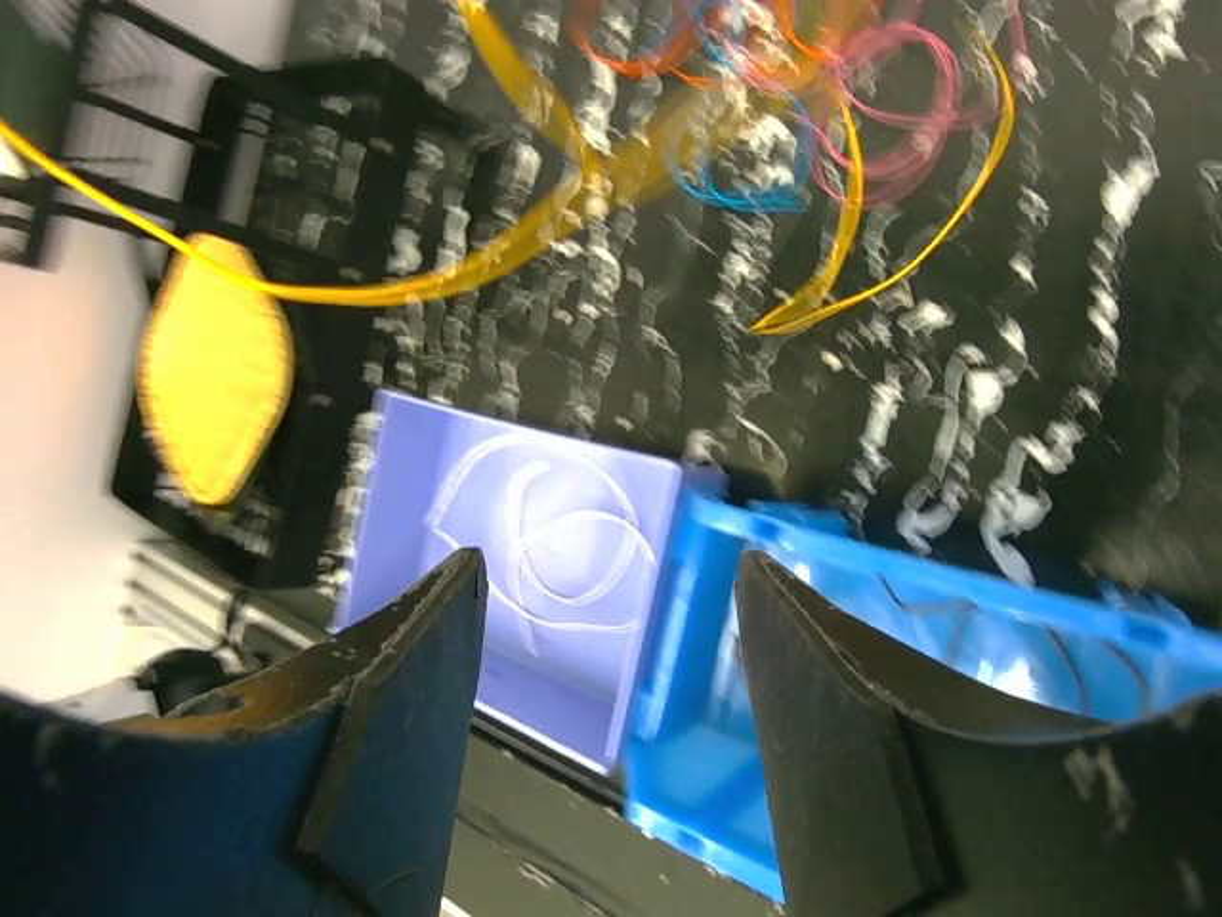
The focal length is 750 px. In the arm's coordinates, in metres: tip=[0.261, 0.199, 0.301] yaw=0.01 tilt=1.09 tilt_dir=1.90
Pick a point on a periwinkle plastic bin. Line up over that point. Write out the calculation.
Periwinkle plastic bin: pixel (566, 514)
Going straight down, the gripper lands at: (844, 563)
Gap right in the image ≈ -0.209 m
Gap up in the image ≈ 0.035 m
Image right, in the arm's axes = (cos(yaw), sin(yaw)) = (cos(0.01), sin(0.01)) = (1.000, 0.010)
Image up, in the arm's axes = (-sin(yaw), cos(yaw)) = (-0.010, 1.000)
Move = gap right × image right + gap up × image up = -0.209 × (1.000, 0.010) + 0.035 × (-0.010, 1.000) = (-0.209, 0.033) m
New position = tip + move = (0.261, 0.199) + (-0.209, 0.033) = (0.052, 0.232) m
Length of the move = √((-0.209)² + 0.033²) = 0.212 m
Lined up before moving (within 0.02 m)? 0.212 ≥ 0.02, so no
